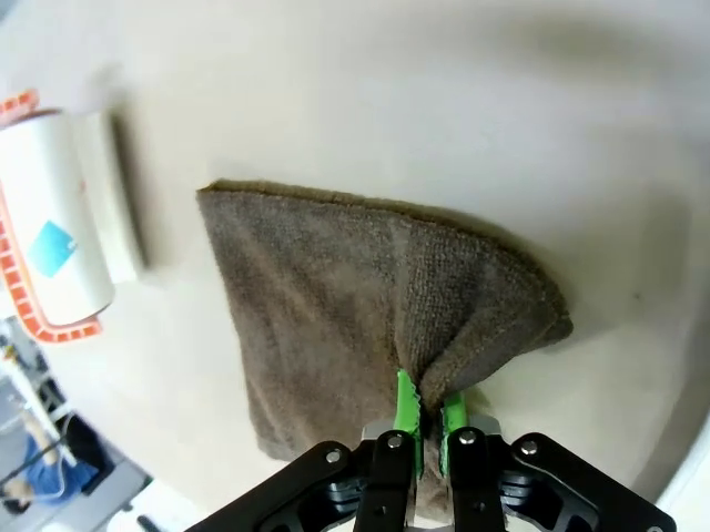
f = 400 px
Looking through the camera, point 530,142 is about 4.2 inches away.
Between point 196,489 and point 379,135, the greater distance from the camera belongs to point 196,489.
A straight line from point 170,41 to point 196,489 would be 16.2 inches long.
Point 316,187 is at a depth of 5.8 inches.
